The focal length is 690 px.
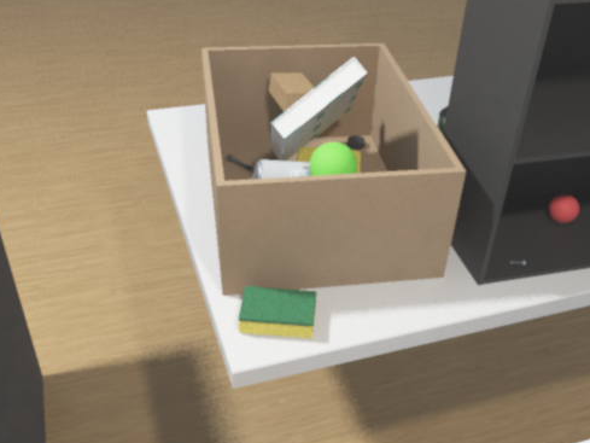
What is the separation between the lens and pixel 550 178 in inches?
42.25

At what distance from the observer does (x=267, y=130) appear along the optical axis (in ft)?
3.951

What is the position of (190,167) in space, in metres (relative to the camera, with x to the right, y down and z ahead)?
(-0.173, -0.089, 1.141)

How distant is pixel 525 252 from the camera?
38.18 inches

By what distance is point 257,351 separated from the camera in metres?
0.815

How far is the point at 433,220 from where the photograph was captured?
870 mm

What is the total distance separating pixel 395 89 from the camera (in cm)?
107.0

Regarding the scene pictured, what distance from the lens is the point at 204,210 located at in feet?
3.423

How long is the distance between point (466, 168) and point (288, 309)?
0.306 metres

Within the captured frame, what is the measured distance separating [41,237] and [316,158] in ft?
4.628

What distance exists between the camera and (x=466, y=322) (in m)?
0.871

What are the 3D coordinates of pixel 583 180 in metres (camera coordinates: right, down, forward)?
(0.461, -0.066, 1.093)

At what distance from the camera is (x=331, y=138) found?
122.6cm

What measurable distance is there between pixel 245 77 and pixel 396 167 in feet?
0.947

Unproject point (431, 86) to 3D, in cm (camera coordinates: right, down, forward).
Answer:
(28.1, -27.8, 141.8)
